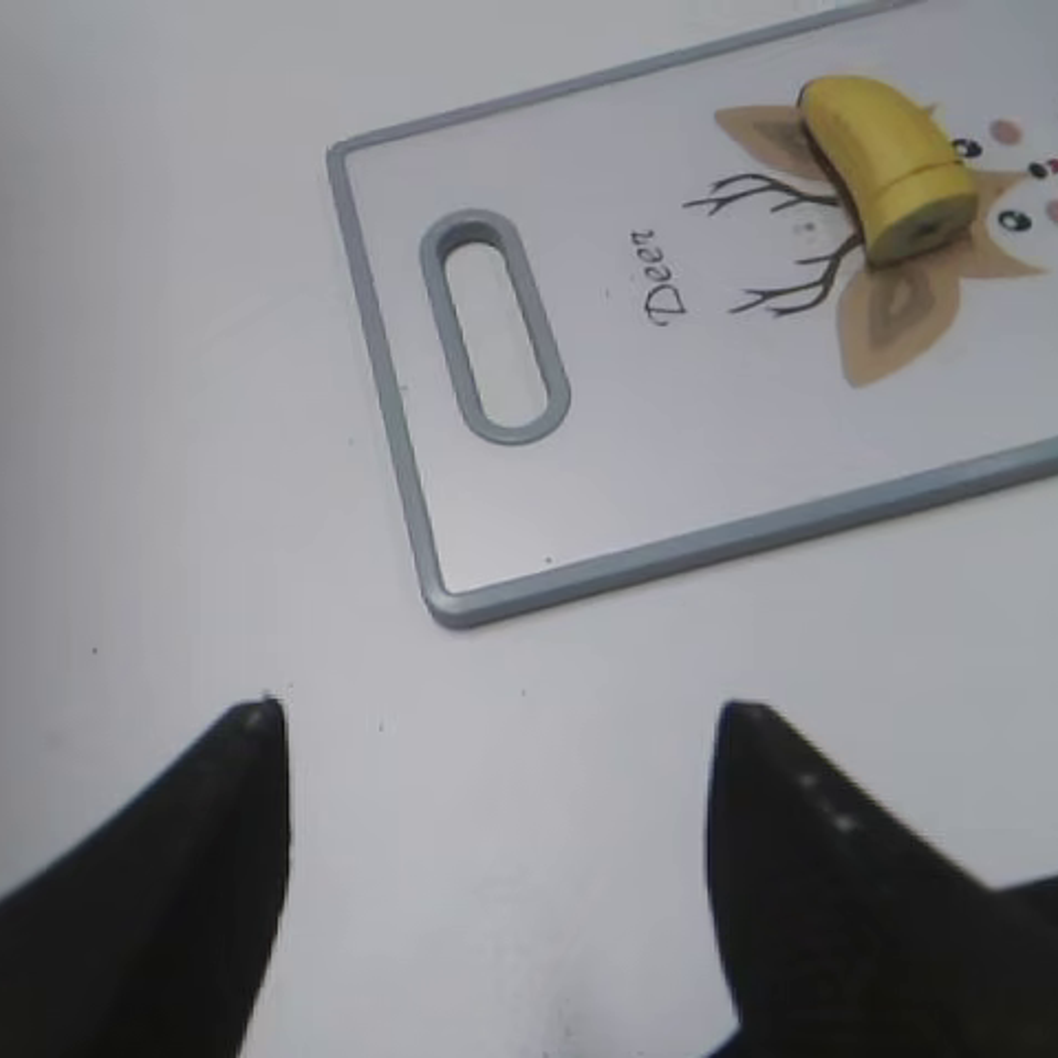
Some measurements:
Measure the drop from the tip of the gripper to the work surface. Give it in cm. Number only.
19.8
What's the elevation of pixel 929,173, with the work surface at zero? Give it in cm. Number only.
3.3
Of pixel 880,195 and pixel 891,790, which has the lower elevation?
pixel 891,790
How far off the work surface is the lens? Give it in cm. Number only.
31.8
